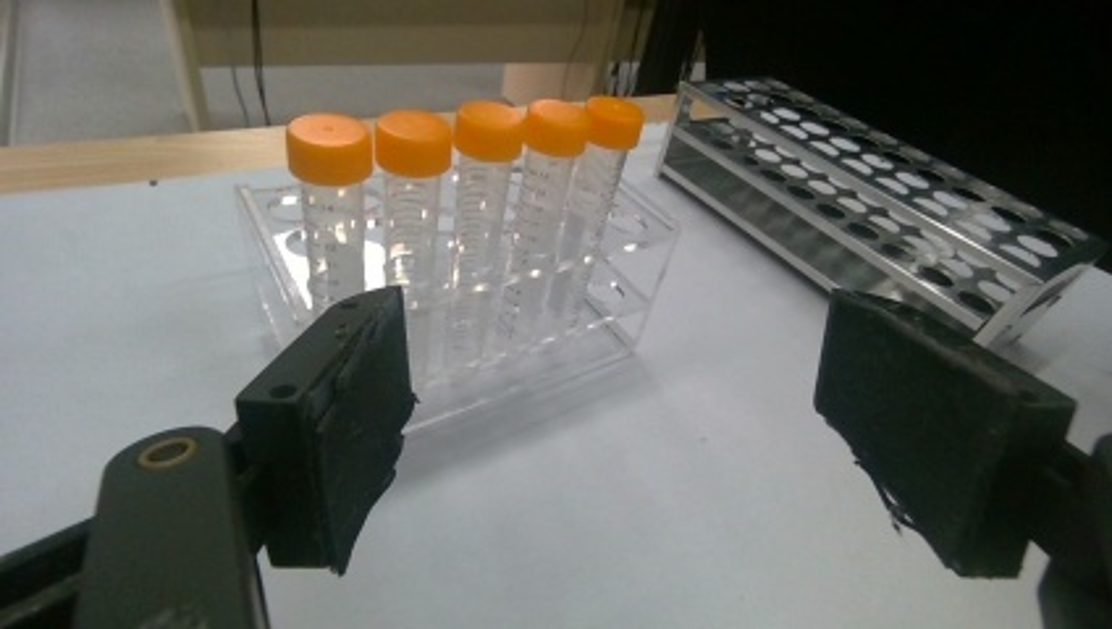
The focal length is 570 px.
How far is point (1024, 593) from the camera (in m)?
0.218
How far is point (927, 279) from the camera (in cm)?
29.7
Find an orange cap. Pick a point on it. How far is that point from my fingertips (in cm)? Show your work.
Where the fingertips would meet: pixel (603, 352), depth ≈ 11.4 cm
Orange cap: pixel (329, 158), depth ≈ 14.0 cm
Forward = object depth - fingertip depth = 14.0 - 11.4 = 2.6 cm
Right of the fingertips ≈ -6.5 cm
Down from the fingertips ≈ -4.6 cm
Total distance = √(forward² + right² + down²) = √(2.6² + (-6.5)² + (-4.6)²) = 8.4 cm
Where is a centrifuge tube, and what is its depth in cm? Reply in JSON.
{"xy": [489, 121], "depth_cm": 16.5}
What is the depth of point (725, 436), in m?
0.252
